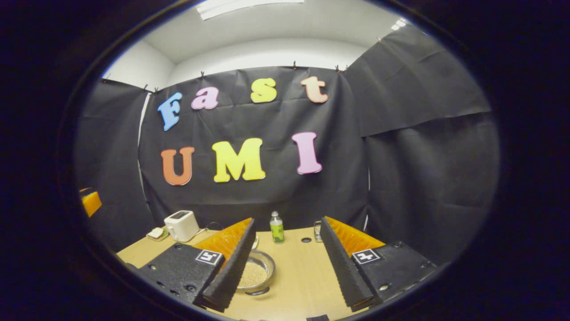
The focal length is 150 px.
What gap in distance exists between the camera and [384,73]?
0.58 metres

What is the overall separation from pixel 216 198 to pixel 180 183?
1.032 feet

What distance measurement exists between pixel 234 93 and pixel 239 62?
1.667ft

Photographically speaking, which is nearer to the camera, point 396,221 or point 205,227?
point 396,221

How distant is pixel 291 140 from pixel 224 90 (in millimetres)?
731

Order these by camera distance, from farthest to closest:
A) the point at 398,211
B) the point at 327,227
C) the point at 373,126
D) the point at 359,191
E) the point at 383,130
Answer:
the point at 359,191 > the point at 373,126 > the point at 383,130 > the point at 398,211 > the point at 327,227

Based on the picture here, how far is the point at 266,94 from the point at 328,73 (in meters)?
0.66

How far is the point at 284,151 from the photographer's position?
956 mm

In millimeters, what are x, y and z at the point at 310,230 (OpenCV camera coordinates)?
(142, 441, 749)

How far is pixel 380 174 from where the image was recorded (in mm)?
766

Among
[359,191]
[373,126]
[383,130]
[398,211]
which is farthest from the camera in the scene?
[359,191]

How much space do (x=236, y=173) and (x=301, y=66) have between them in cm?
123.4

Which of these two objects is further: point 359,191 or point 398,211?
point 359,191

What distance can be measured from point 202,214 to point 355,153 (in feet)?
3.98

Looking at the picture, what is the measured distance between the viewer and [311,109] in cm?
99.6

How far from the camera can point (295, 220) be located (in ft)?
3.00

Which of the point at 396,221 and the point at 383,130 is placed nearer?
the point at 396,221

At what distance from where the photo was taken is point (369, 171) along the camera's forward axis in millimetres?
909

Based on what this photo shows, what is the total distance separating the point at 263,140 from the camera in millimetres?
966

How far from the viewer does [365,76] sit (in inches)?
30.52

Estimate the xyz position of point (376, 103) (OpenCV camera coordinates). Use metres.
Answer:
(0.613, -0.465, 0.735)

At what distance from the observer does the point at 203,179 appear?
87.2 cm

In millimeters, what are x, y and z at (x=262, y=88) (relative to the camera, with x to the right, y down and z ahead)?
(-191, -694, 1003)
